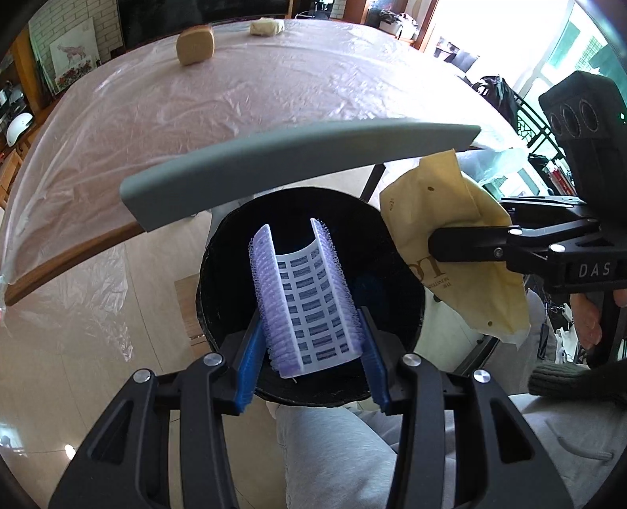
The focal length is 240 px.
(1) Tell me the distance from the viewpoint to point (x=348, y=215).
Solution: That's 29.9 centimetres.
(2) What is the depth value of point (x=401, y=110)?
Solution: The camera is 18.7 centimetres from point (x=401, y=110).
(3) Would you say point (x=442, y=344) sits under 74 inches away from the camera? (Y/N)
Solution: Y.
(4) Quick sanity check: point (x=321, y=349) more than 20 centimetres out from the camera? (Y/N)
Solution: N.
